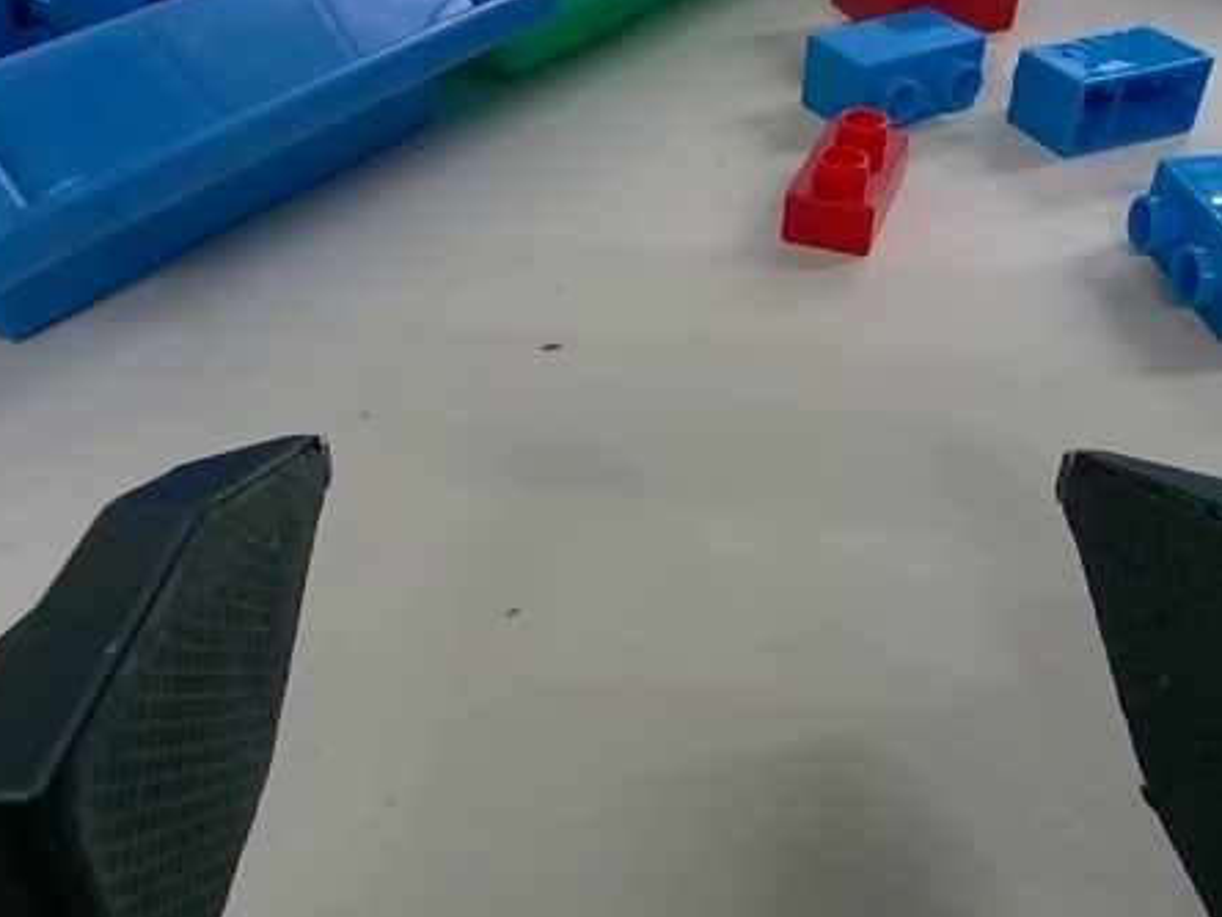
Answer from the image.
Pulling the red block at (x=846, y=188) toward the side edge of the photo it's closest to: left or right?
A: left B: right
B
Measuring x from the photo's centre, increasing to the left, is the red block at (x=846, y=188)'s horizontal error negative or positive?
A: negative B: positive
A
